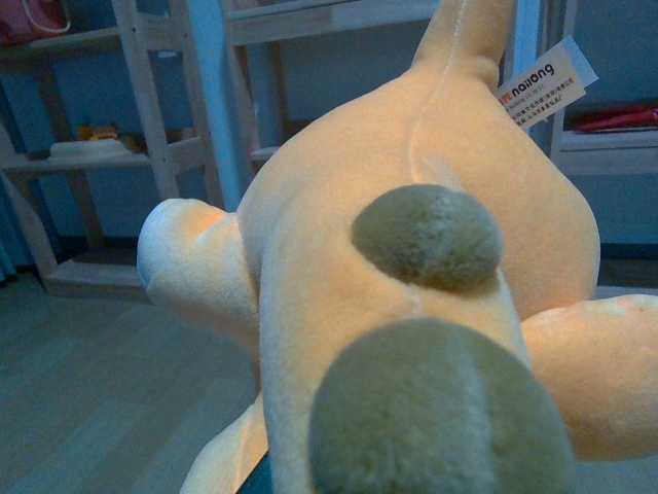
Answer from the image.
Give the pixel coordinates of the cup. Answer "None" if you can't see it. None
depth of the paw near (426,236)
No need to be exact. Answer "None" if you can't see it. 6 cm
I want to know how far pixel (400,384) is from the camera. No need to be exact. 5 cm
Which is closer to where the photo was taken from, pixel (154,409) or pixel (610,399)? Pixel (610,399)
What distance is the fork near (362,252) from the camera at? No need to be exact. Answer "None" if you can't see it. None
